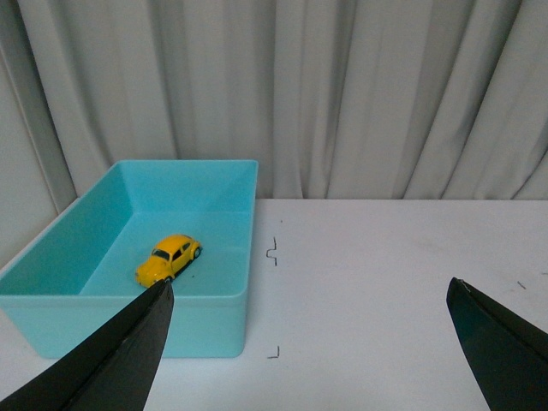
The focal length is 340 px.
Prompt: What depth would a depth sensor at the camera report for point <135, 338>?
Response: about 7.8 cm

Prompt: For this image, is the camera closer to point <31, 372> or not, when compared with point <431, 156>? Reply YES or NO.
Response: YES

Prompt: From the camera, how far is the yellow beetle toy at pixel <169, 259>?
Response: about 43.0 cm

